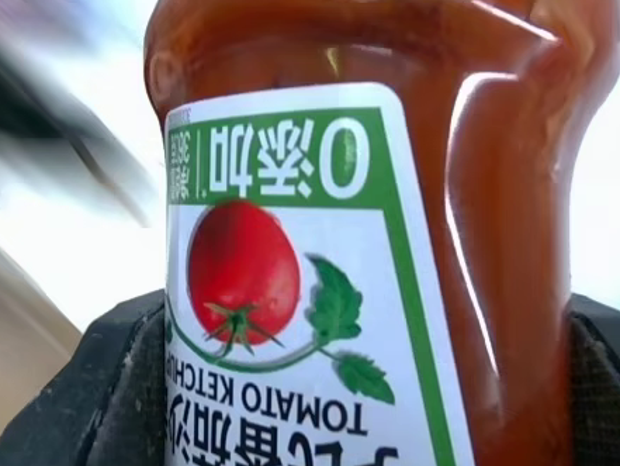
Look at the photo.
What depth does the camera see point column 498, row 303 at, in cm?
Depth: 6.5 centimetres.

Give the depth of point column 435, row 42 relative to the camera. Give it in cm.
6.3 centimetres, roughly.

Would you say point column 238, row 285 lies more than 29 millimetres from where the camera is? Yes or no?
Yes.

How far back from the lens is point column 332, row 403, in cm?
Somewhere near 6.3 centimetres.

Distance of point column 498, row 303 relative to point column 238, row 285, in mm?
They're about 31 millimetres apart.

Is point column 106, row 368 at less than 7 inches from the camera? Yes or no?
Yes.

